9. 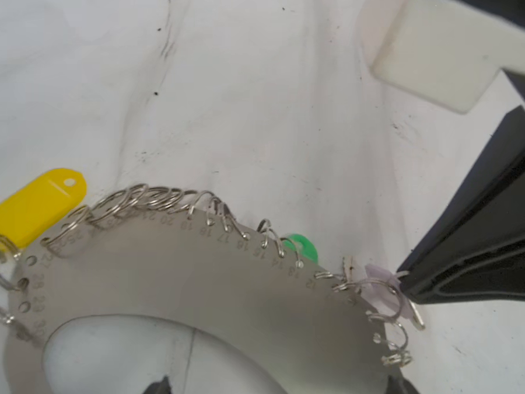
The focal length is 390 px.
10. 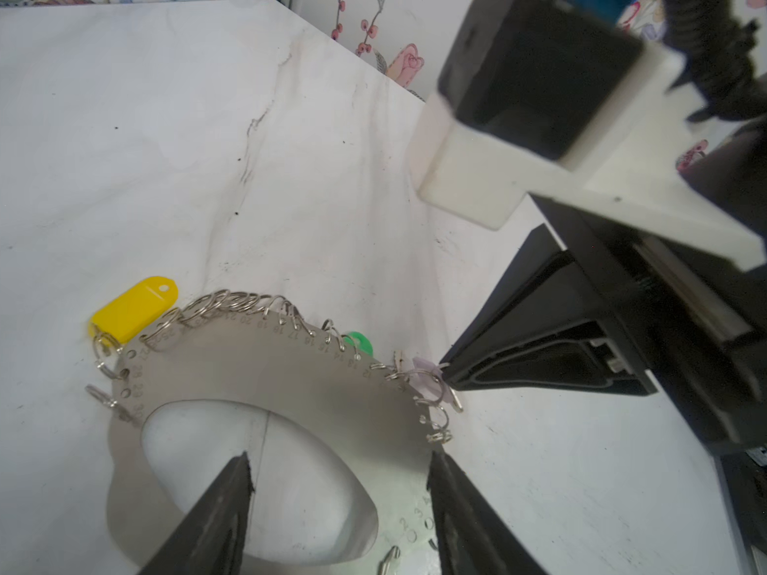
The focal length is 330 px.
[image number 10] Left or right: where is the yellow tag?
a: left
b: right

a

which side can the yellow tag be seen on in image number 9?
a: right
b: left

b

